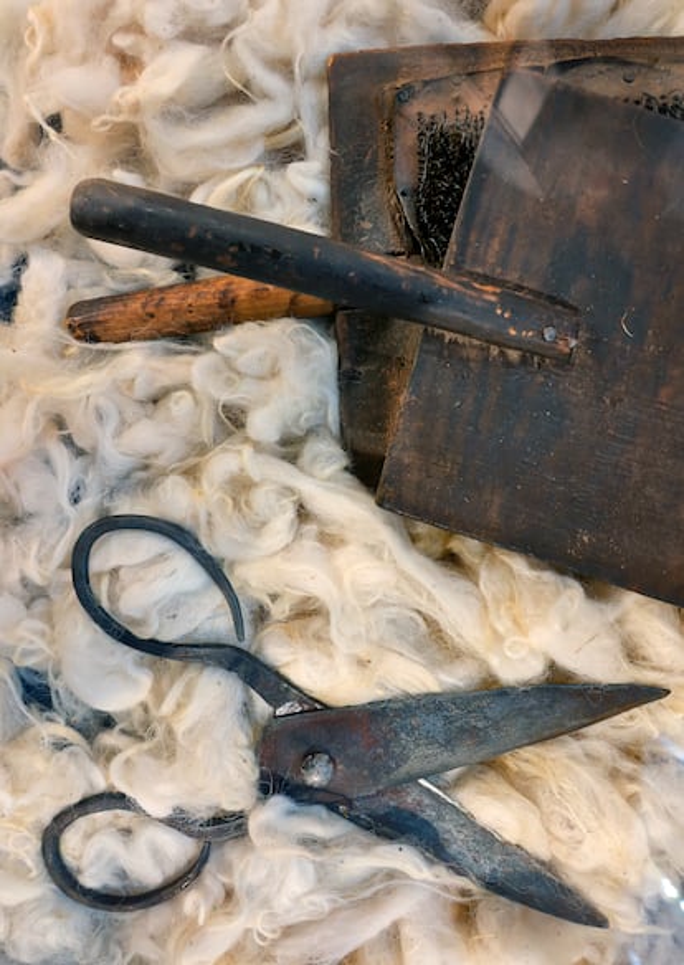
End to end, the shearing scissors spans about ten inches.
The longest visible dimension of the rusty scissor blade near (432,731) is seven inches.
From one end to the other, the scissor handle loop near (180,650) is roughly five inches.
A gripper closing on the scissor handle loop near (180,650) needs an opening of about two inches.
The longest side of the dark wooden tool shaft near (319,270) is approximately eight inches.
